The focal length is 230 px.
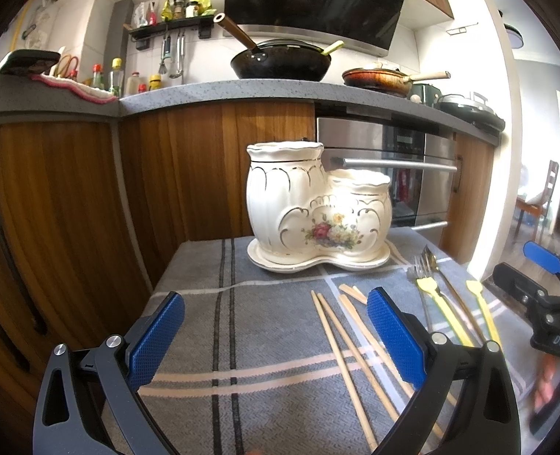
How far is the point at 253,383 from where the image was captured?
0.139 meters

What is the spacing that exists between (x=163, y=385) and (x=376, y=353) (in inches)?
6.93

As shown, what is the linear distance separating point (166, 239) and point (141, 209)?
0.100 metres

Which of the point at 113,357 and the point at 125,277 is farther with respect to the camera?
the point at 125,277

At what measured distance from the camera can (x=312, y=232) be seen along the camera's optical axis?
0.239 meters

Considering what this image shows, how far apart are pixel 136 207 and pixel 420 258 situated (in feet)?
1.910

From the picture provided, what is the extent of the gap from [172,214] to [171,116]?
0.229m

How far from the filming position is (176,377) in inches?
5.35

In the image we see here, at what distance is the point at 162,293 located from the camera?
0.762 ft

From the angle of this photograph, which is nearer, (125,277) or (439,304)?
(439,304)

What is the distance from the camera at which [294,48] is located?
0.514 metres

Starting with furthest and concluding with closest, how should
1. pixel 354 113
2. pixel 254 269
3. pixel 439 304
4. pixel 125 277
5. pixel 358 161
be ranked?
pixel 354 113
pixel 358 161
pixel 125 277
pixel 254 269
pixel 439 304

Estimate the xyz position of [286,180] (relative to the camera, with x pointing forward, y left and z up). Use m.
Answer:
(0.215, -0.007, 0.045)

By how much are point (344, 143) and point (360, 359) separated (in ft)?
1.636

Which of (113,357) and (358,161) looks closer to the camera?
(113,357)

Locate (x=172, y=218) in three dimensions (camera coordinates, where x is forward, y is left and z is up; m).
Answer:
(0.494, 0.254, 0.023)

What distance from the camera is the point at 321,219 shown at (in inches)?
9.26

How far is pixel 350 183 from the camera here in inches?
8.69

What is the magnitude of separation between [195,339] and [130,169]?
43.2 cm

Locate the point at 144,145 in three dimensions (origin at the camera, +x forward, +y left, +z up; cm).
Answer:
(41.3, 30.0, 18.4)

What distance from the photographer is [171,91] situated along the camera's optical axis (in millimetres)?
361

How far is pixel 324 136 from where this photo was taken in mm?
507

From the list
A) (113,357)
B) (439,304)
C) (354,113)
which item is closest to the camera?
(113,357)
